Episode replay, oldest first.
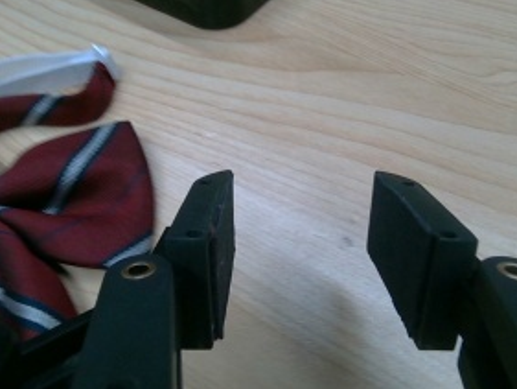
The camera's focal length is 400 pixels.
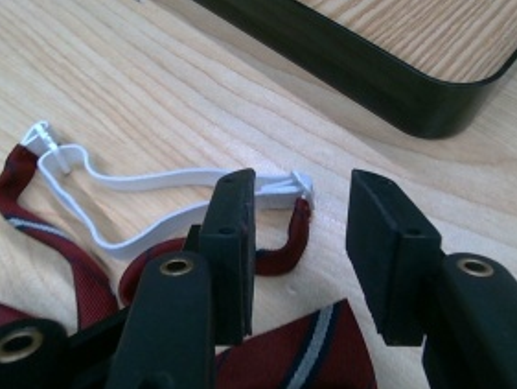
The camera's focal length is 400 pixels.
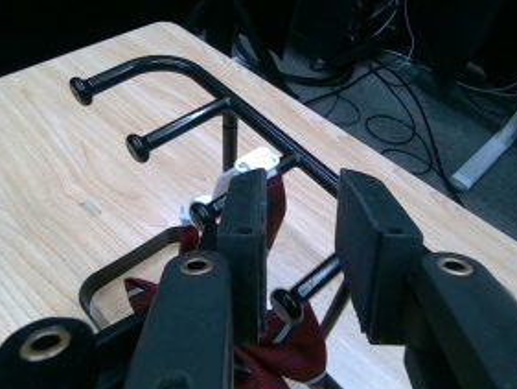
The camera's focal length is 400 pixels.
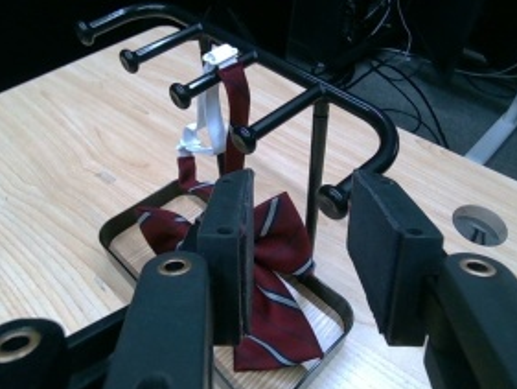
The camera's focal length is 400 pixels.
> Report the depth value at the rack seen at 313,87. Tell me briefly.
Depth: 7.1 inches.
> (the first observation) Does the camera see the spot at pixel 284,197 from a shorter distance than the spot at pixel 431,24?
Yes.
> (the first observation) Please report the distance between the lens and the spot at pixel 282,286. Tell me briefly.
It's roughly 5.0 inches from the lens.
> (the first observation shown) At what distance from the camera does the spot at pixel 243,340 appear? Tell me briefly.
That's 4.6 inches.
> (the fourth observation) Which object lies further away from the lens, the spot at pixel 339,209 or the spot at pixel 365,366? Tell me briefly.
the spot at pixel 365,366
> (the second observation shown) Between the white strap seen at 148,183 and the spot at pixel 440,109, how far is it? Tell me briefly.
roughly 4.2 inches
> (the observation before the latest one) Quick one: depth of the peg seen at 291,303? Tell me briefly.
Estimated at 4.9 inches.
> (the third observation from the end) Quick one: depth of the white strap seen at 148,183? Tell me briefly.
About 5.9 inches.
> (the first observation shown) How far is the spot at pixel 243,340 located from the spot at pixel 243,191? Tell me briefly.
My estimate is 2.0 inches.
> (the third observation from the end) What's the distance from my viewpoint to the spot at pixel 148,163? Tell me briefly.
I'd estimate 6.1 inches.
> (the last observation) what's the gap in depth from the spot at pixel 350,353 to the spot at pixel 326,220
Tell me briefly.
3.3 inches more distance.
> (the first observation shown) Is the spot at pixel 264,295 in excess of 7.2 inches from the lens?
No.
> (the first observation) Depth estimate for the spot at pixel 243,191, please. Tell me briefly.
The spot at pixel 243,191 sits about 5.7 inches away.
